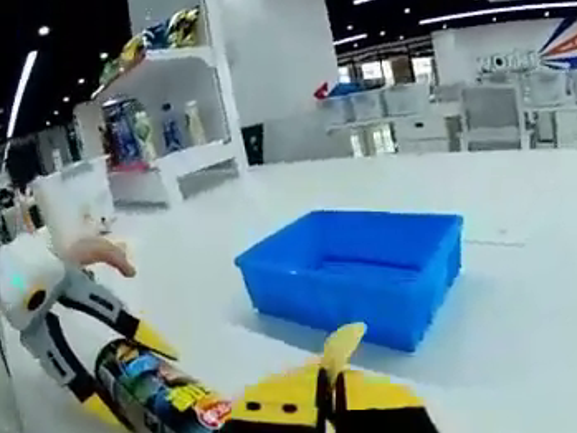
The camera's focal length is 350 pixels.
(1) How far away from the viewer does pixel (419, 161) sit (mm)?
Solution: roughly 1018 millimetres
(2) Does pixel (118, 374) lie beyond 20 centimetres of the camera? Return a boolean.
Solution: true
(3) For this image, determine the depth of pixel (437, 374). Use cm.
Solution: roughly 26.0 centimetres
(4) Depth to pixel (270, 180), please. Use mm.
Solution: roughly 1217 millimetres
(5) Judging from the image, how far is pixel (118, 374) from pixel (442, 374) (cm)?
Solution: roughly 27.8 centimetres
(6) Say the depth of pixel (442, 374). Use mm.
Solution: roughly 257 millimetres
